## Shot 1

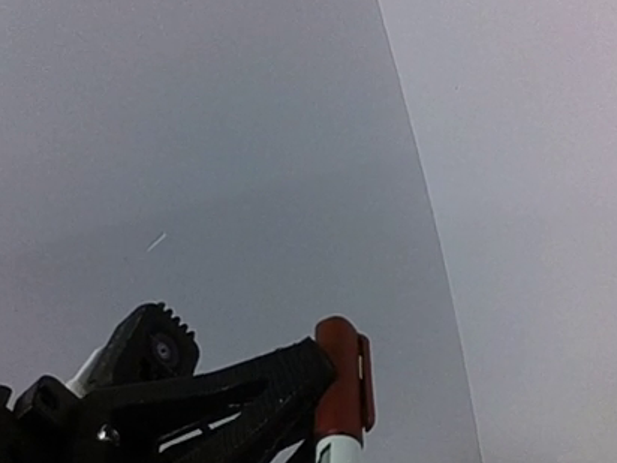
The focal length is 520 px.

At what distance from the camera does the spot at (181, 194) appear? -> 54.6 cm
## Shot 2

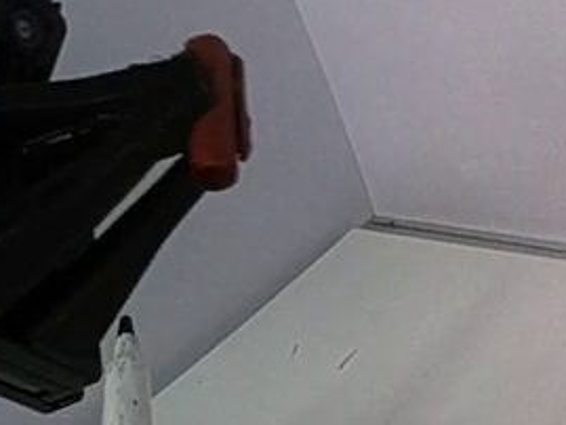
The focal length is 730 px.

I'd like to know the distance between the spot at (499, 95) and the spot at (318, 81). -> 23.3 cm
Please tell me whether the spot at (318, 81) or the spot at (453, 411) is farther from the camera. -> the spot at (318, 81)
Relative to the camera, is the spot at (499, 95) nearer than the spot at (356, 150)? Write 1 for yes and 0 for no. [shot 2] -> 1
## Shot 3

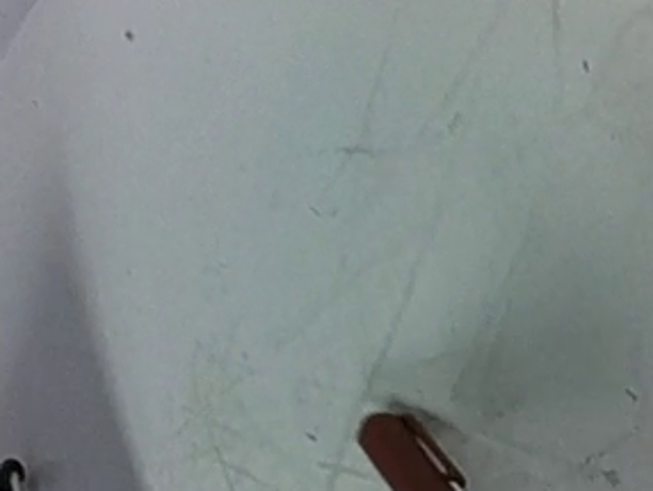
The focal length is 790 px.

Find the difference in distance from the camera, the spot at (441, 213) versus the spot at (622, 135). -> 3.5 cm
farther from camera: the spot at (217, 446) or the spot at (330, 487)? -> the spot at (217, 446)
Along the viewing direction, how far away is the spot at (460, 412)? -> 18.8 cm
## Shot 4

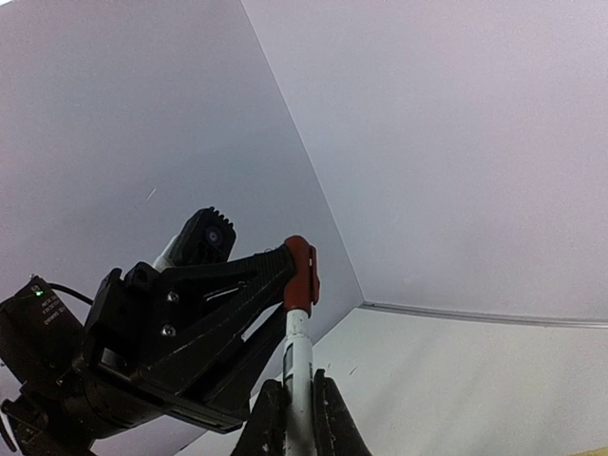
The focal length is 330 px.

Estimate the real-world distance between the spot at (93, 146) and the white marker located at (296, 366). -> 57.1 cm
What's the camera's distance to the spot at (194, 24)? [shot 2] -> 71.2 cm
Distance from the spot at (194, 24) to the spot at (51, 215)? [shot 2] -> 58.8 cm
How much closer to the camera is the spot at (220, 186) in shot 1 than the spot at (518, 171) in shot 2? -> 13.6 cm
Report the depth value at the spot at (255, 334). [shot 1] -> 57.1 cm
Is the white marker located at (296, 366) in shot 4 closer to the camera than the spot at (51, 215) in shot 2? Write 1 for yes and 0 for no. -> 1
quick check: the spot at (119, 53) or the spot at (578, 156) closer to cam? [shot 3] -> the spot at (578, 156)
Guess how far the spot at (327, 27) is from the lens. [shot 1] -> 65.1 cm
